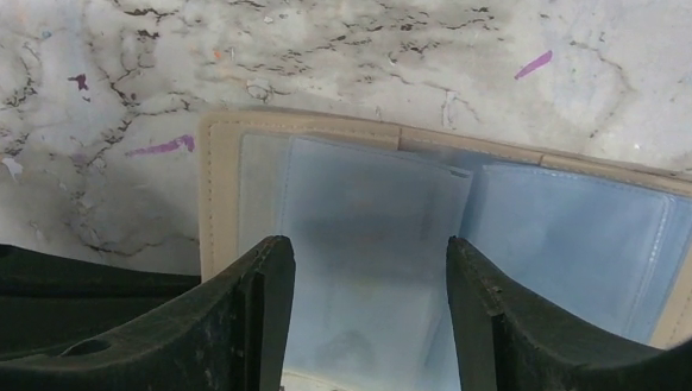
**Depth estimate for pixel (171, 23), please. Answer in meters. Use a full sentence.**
Pixel (171, 23) is at a depth of 0.161 meters.

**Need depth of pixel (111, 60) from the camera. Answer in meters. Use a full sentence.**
The estimated depth of pixel (111, 60) from the camera is 0.170 meters.

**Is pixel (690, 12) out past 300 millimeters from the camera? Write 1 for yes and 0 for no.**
0

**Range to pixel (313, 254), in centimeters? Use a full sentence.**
Relative to the camera, pixel (313, 254) sits at a depth of 17.5 centimeters.

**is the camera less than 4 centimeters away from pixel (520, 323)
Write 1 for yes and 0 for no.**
0

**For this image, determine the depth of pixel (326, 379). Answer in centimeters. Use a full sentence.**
Pixel (326, 379) sits 19.6 centimeters from the camera.

